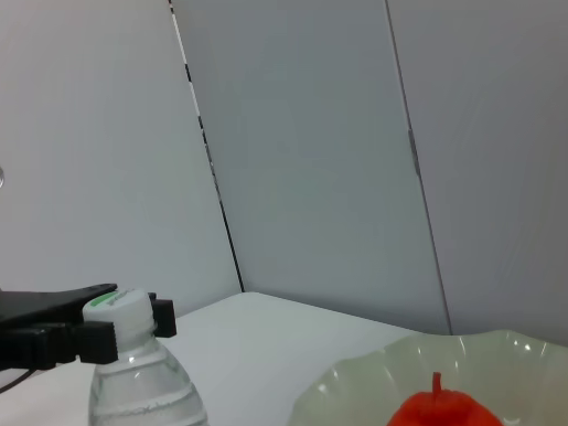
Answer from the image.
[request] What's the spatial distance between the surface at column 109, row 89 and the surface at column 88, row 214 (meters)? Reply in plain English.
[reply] The 3D distance between the surface at column 109, row 89 and the surface at column 88, row 214 comes to 0.169 m.
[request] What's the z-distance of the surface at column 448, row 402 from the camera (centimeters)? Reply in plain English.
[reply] The depth of the surface at column 448, row 402 is 40.7 cm.
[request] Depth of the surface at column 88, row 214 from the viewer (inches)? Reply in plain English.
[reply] Seen from the camera, the surface at column 88, row 214 lies at a depth of 34.9 in.
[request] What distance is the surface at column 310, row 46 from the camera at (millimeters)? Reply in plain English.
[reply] Seen from the camera, the surface at column 310, row 46 lies at a depth of 739 mm.
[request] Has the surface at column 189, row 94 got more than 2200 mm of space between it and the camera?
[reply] No.
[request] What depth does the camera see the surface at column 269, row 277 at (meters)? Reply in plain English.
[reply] The camera sees the surface at column 269, row 277 at a depth of 0.957 m.
